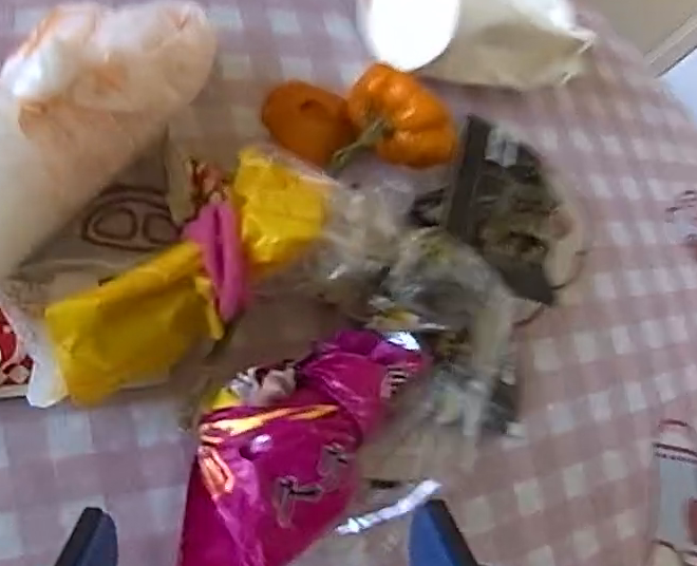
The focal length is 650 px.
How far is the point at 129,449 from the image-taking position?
0.163 meters

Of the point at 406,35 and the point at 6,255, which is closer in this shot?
the point at 6,255

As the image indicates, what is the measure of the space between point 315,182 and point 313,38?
0.108m

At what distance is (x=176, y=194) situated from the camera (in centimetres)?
17.9

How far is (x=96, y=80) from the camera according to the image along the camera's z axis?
0.150 m

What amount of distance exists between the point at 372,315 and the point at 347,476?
0.048m

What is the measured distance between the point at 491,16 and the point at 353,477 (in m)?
0.174

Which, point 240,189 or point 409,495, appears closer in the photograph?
point 240,189

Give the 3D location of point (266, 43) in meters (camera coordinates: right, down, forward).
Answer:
(-0.029, -0.092, 0.236)

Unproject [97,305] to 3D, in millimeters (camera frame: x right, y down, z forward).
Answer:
(-55, 4, 135)

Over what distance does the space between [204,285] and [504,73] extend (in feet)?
0.583

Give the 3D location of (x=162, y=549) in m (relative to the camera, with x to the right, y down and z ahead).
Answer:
(-0.049, 0.071, 0.157)

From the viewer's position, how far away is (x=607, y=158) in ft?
0.996

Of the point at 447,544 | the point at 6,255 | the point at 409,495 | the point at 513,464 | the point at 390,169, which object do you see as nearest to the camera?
the point at 447,544

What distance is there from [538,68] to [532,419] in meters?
0.152

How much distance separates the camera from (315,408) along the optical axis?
160mm

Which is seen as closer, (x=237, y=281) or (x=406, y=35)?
(x=237, y=281)

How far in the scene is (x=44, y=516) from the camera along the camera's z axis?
0.147 meters

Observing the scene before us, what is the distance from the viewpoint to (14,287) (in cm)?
14.0

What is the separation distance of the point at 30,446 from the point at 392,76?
159 millimetres

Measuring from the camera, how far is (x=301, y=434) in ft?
0.504

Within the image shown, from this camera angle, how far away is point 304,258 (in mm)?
157

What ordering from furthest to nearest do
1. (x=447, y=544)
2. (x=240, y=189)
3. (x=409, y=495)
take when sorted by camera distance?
(x=409, y=495)
(x=240, y=189)
(x=447, y=544)
